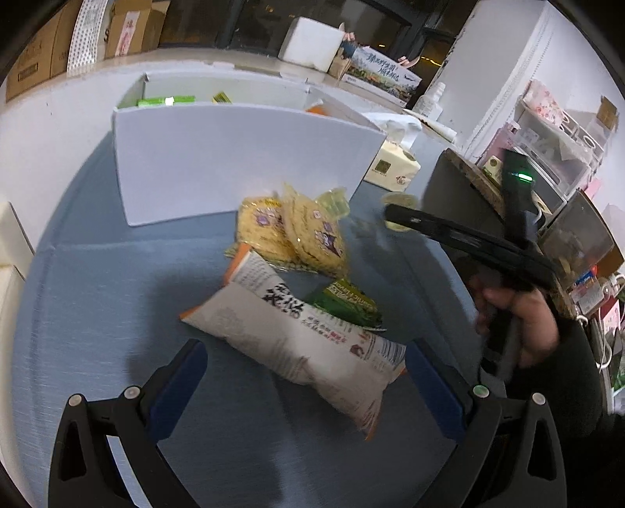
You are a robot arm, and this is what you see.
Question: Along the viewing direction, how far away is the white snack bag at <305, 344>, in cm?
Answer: Somewhere near 13.6 cm.

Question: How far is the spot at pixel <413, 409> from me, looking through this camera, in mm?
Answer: Maybe 179 mm.

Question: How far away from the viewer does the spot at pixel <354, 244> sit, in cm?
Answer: Approximately 28.5 cm.

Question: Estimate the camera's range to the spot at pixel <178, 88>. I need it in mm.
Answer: Close to 234 mm.

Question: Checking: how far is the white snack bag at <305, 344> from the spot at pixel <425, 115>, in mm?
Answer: Close to 857 mm.

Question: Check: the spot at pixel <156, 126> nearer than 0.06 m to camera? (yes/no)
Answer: No.

